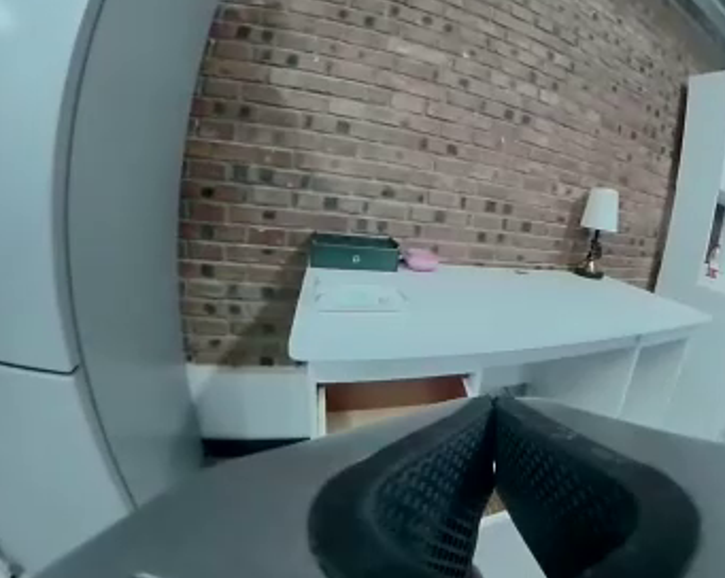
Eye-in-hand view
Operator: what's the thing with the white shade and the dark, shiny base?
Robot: it's a small table lamp.
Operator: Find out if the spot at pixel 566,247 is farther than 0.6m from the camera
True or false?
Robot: True
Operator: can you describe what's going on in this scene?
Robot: a gripper with dark, textured fingers is pointing toward a white desk against a brick wall. there are a few things on the desk, including a box and a lamp, and a drawer below it is open. a tall, pale cabinet or appliance stands on the left.
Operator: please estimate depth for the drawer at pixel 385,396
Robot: Close to 0.704m.
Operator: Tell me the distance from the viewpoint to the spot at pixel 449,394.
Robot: Its depth is about 0.722m.
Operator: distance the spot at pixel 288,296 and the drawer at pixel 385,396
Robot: That's roughly 0.555m.
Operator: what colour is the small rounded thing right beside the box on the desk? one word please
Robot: pink
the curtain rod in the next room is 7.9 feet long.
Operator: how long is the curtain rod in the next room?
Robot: the curtain rod in the next room is 7.9 feet long.
